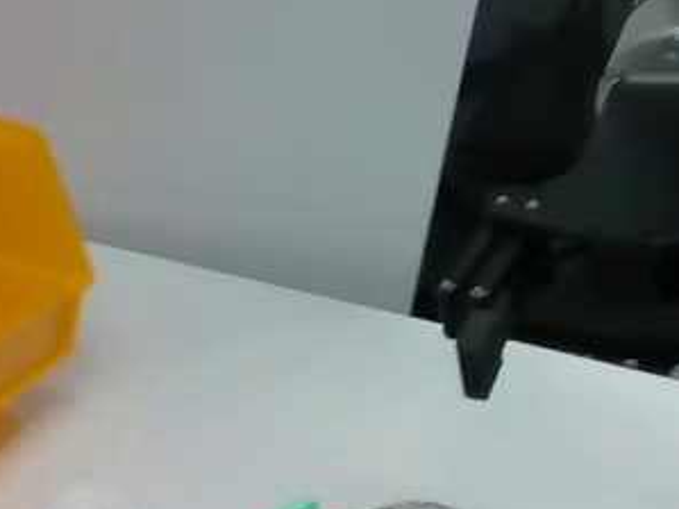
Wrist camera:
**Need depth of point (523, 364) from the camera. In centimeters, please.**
78.7 cm

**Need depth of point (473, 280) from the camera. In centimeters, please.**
44.6 cm

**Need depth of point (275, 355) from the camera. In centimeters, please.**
72.8 cm

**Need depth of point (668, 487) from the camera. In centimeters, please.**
66.6 cm

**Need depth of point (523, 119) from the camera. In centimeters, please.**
231.7 cm

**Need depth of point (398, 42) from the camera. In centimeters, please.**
84.0 cm

